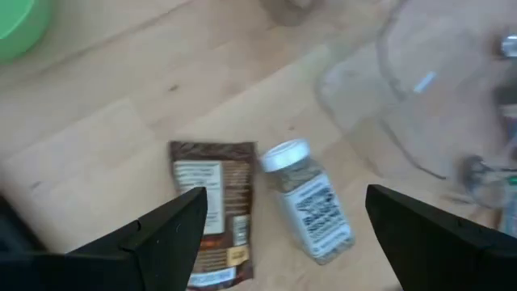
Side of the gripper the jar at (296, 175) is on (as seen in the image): right
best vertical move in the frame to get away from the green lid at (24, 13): down
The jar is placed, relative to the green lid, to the right in this shot.
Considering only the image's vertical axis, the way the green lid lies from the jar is up.
